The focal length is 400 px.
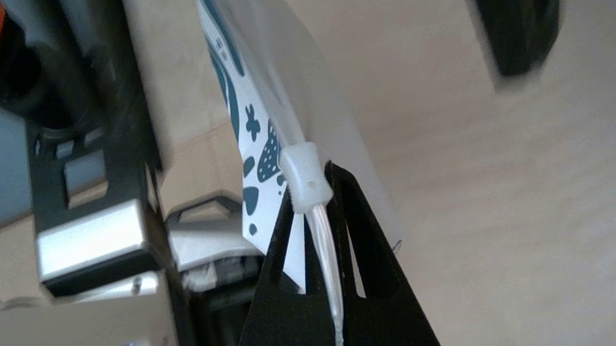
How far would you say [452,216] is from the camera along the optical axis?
20.8 cm

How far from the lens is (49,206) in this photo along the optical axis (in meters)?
0.463

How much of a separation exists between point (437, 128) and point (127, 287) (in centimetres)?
36.6

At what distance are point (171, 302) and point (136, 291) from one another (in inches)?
1.63

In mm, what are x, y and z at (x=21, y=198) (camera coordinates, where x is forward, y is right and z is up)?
(1122, -856, -77)

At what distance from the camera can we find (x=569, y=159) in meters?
0.206

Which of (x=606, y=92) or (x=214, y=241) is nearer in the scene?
(x=606, y=92)

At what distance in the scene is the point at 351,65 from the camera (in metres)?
0.248

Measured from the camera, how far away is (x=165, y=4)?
4.524 ft

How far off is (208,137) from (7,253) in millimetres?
816

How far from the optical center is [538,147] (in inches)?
8.29

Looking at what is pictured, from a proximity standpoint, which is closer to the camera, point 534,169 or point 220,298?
point 534,169

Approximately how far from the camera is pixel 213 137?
1172mm

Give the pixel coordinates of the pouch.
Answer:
(237,89)

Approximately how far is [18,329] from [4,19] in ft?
1.003

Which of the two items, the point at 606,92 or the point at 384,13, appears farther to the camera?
the point at 384,13

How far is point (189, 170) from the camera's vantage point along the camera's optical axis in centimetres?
116.1

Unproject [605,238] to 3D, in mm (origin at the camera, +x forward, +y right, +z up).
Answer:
(191, 140, -31)
